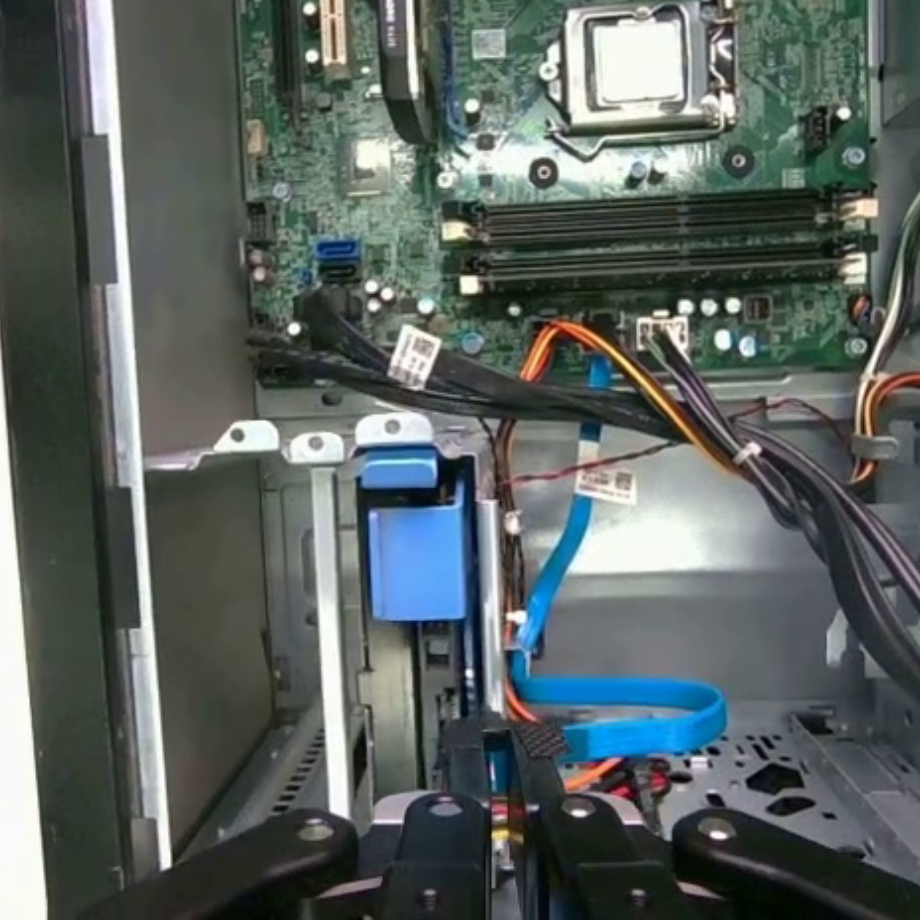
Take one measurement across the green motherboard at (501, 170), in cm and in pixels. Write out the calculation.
Real span ≈ 24.7 cm
Opposite edges: (244, 170), (869, 170)
Span in pixels = 869 - 244 = 625 px
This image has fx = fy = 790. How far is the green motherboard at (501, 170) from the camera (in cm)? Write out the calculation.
Distance = focal length × real span / span in pixels = 790 × 24.7 / 625 = 31.2 cm
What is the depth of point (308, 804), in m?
0.250
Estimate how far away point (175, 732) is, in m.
0.234
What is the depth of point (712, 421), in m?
0.258
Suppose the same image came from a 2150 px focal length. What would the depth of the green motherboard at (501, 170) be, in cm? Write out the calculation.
Distance = focal length × real span / span in pixels = 2150 × 24.7 / 625 = 85.0 cm
